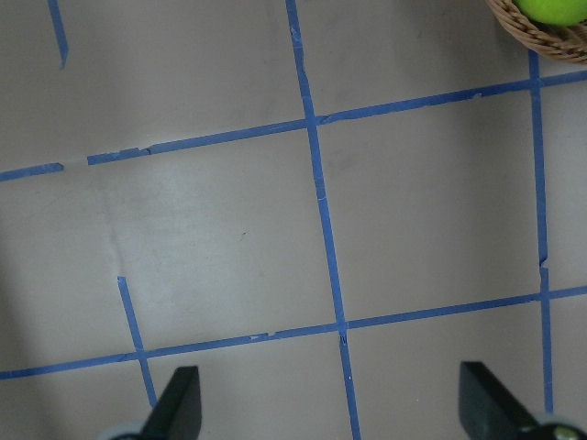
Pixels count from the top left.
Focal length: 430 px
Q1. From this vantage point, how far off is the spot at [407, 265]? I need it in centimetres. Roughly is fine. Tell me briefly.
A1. About 49 cm from the camera.

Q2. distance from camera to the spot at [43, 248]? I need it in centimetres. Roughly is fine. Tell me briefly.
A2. Around 49 cm.

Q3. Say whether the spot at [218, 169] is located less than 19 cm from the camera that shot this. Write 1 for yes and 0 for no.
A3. 0

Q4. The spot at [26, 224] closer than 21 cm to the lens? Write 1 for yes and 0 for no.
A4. 0

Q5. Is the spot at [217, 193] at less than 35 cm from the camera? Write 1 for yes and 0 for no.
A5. 0

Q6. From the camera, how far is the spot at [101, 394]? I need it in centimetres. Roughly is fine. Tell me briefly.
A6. Its depth is about 53 cm.

